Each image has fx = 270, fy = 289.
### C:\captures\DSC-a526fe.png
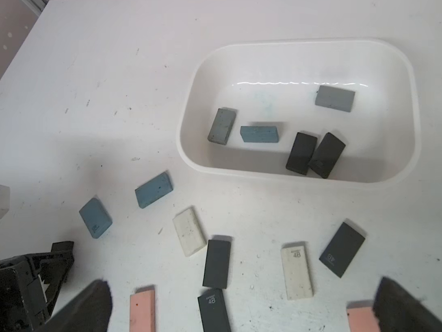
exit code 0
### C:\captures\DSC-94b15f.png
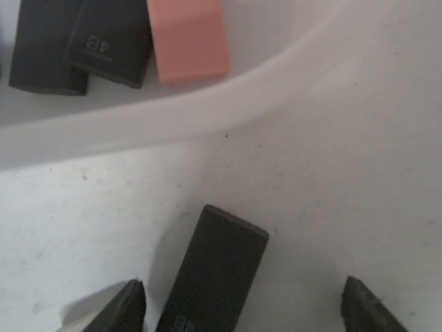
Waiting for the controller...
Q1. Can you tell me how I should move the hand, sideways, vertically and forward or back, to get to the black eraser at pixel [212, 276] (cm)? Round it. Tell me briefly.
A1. Roughly 1cm left, 1cm up and 0cm forward.

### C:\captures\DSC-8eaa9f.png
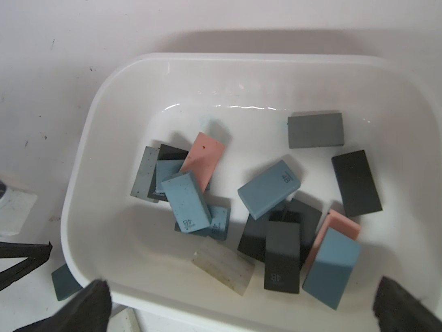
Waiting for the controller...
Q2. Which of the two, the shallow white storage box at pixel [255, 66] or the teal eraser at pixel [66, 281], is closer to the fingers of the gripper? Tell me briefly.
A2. Pretty sure it's the shallow white storage box.

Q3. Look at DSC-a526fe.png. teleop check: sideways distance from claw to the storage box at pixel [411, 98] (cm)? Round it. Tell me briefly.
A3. Just about 17cm right.

